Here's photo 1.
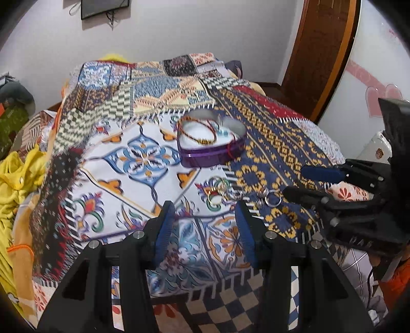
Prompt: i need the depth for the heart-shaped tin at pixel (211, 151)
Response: 19.1 cm

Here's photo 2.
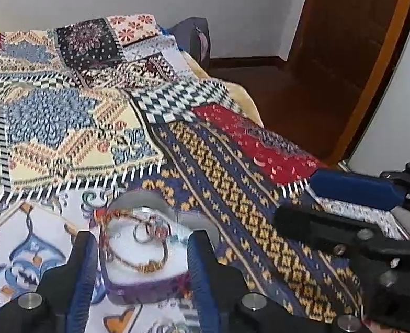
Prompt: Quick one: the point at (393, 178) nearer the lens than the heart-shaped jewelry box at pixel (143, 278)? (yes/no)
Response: Yes

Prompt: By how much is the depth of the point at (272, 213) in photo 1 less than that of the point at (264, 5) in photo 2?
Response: 171.9 cm

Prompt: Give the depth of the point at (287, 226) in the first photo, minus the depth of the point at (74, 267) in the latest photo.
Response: 5.8 cm

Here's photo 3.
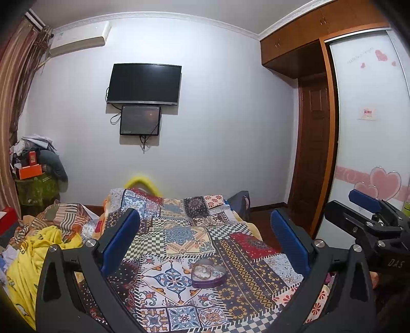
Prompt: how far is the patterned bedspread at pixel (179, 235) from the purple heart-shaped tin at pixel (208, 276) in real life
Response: 22.4 cm

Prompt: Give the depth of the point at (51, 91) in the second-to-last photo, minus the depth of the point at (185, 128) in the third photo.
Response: -119.8 cm

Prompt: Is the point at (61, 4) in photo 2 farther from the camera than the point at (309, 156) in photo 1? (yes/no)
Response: Yes

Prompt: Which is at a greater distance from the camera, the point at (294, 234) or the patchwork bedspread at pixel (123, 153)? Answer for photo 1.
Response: The patchwork bedspread at pixel (123, 153)

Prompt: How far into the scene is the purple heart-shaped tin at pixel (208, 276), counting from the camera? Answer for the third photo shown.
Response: 35.5 cm

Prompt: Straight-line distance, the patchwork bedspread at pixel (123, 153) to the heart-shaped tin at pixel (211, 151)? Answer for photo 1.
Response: 11.7 cm

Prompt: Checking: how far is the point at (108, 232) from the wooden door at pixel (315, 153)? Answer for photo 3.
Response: 220.4 cm

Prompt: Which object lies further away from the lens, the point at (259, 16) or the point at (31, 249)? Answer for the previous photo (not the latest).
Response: The point at (259, 16)

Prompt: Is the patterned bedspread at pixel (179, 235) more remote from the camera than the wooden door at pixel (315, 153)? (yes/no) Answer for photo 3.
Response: No

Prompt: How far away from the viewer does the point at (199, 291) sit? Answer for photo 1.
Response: 9.3 cm

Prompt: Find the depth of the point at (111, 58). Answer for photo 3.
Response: 118.2 cm

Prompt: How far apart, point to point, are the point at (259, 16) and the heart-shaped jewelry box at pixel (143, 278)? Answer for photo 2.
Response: 204.4 cm

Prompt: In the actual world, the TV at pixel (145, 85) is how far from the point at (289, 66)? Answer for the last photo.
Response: 178.8 cm

